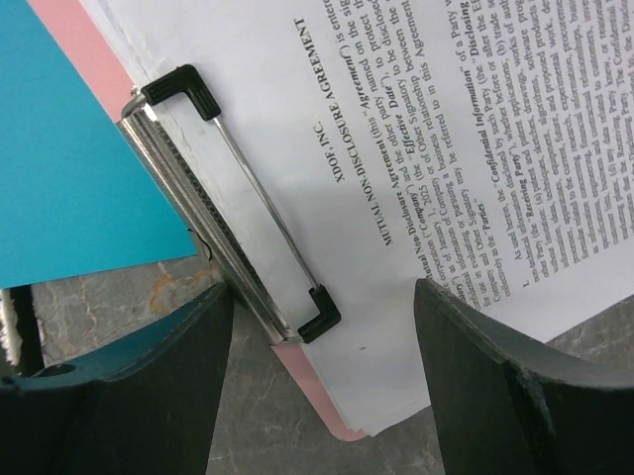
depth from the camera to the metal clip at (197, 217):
13 cm
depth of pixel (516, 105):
13 cm
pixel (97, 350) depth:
9 cm
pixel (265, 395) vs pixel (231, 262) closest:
pixel (231, 262)
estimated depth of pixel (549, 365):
7 cm
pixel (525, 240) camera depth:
15 cm
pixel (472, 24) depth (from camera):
12 cm
